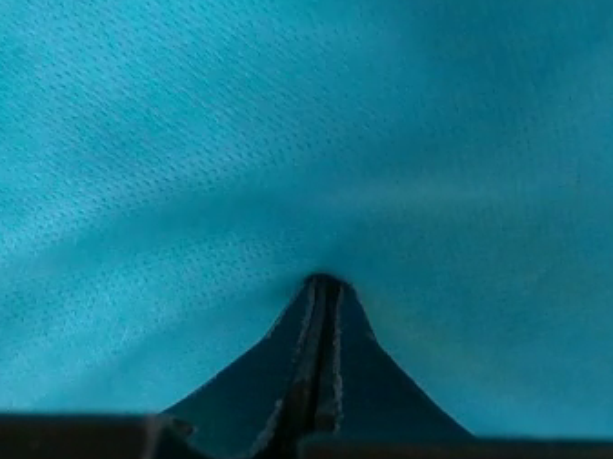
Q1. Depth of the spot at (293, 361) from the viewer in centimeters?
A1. 10.0 centimetres

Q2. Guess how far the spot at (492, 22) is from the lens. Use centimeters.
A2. 12.0 centimetres

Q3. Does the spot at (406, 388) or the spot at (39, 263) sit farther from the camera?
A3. the spot at (39, 263)

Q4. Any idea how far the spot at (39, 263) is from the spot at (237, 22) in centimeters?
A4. 6.3 centimetres

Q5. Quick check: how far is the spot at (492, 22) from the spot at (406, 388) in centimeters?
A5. 6.6 centimetres

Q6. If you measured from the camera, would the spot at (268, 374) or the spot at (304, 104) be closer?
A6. the spot at (268, 374)

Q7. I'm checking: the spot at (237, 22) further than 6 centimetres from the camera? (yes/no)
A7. yes

